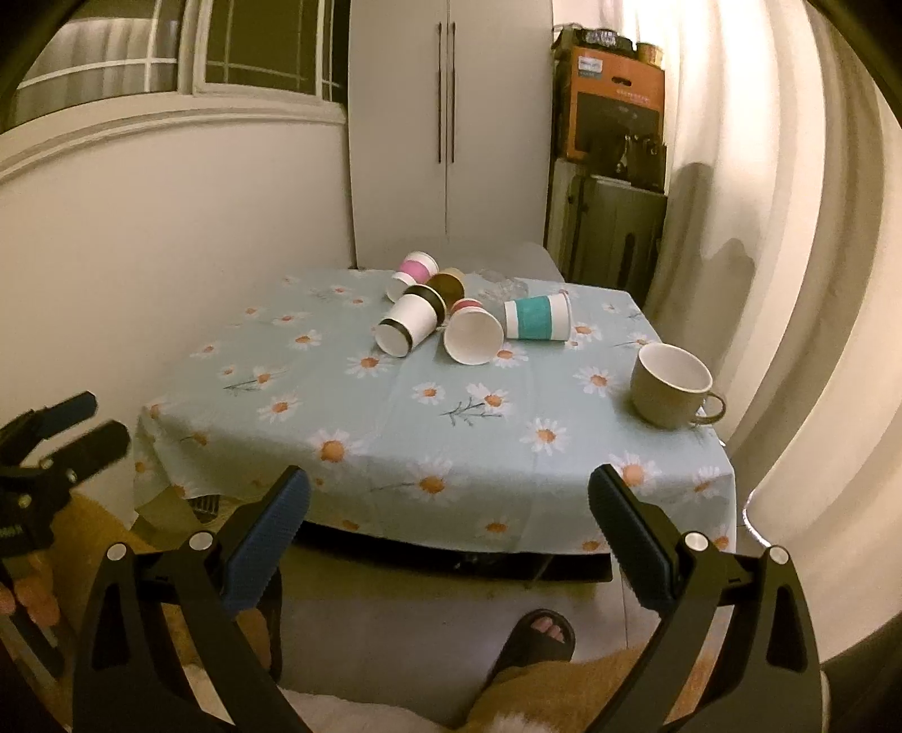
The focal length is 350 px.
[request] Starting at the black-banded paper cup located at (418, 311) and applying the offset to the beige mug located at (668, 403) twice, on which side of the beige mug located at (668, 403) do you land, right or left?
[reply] Right.
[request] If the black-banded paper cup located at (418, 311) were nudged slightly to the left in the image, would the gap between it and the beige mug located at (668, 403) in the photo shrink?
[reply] No.
